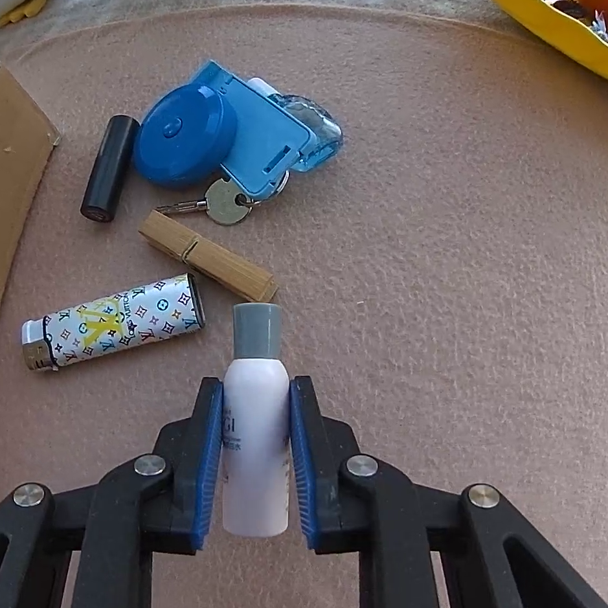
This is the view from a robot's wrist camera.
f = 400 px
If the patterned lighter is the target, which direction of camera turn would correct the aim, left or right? left
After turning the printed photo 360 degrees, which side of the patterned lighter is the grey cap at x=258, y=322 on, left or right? right
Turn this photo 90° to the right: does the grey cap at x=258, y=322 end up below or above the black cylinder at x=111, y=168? below
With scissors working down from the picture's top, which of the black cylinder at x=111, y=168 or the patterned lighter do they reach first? the black cylinder
